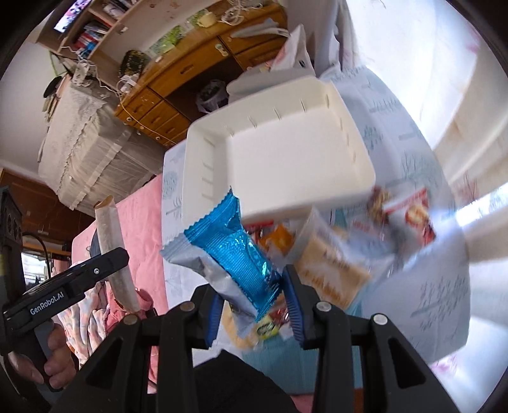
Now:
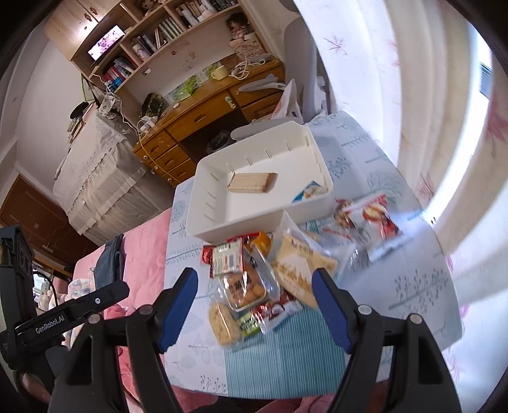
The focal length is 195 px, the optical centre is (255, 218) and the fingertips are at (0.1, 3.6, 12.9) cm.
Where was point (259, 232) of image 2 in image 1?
[275, 222]
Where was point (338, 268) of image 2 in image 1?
[373, 278]
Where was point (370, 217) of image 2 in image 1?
[412, 221]
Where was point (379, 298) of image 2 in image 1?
[404, 304]
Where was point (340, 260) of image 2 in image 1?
[376, 271]
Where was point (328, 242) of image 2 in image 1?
[360, 244]
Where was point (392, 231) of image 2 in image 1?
[431, 238]
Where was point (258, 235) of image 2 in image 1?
[273, 226]
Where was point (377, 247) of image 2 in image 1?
[413, 254]
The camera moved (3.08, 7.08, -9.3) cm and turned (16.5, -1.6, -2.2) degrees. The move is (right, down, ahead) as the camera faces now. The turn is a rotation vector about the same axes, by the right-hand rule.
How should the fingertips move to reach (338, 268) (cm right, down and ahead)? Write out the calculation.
Match in image 1: (373, 278)
Lens distortion: too large to triangulate
Depth ≈ 27.4 cm
Right of the camera ≈ 12.9 cm
Down from the camera ≈ 7.7 cm
Offset = (right, down, depth) - fingertips = (12.9, 7.7, 27.4) - (0.1, 3.6, 12.9) = (12.8, 4.1, 14.5) cm
Would closing now pinch that exact spot? no
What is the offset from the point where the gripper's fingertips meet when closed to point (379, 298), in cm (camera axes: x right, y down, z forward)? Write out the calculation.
Match in image 1: (404, 304)
Lens distortion: too large to triangulate
Depth ≈ 26.0 cm
Right of the camera ≈ 21.1 cm
Down from the camera ≈ 13.5 cm
Offset = (right, down, depth) - fingertips = (21.1, 13.5, 26.0) - (0.1, 3.6, 12.9) = (21.0, 9.9, 13.1) cm
Would closing now pinch that exact spot? no
